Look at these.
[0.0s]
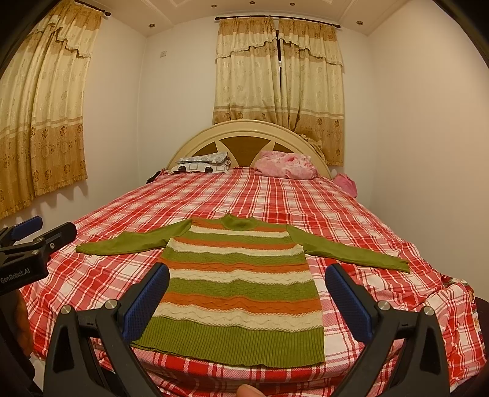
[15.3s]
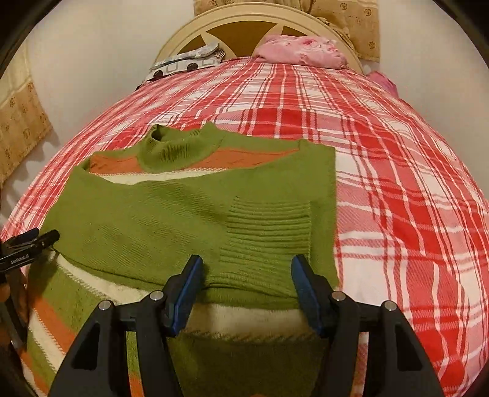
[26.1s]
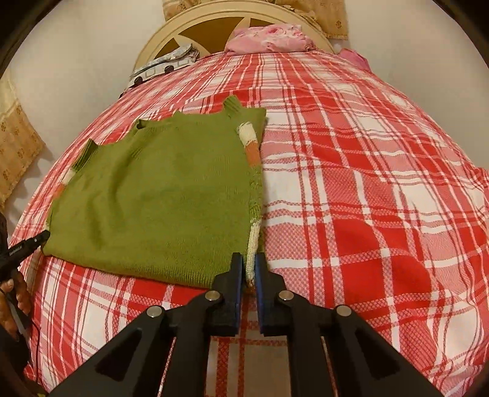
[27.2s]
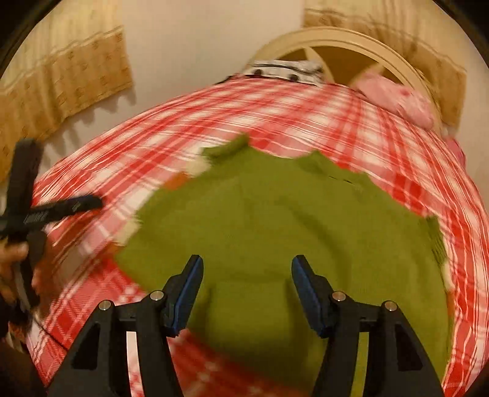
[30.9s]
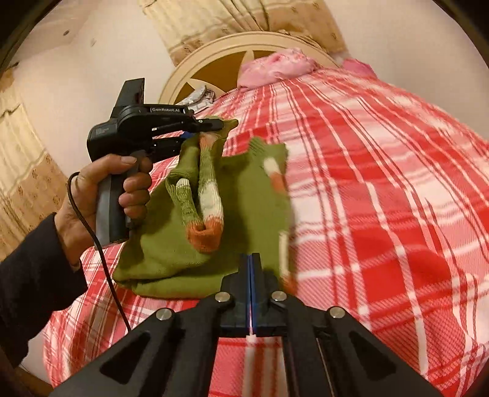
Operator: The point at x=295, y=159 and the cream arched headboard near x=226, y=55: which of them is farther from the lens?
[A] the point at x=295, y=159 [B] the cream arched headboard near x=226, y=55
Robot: [B] the cream arched headboard near x=226, y=55
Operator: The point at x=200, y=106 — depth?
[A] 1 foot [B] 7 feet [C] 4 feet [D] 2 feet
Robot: [C] 4 feet
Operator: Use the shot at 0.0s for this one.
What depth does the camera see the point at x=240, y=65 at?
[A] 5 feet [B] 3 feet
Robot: [A] 5 feet
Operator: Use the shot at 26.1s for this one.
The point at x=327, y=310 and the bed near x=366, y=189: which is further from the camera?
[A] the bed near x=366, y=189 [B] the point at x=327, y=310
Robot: [A] the bed near x=366, y=189
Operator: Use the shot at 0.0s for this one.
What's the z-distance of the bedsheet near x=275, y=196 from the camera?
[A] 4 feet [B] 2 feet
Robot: [A] 4 feet
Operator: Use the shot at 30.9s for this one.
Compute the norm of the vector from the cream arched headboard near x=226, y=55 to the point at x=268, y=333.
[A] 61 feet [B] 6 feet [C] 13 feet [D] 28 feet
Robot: [B] 6 feet
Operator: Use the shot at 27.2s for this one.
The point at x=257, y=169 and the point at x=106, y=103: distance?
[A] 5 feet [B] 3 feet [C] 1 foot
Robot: [A] 5 feet
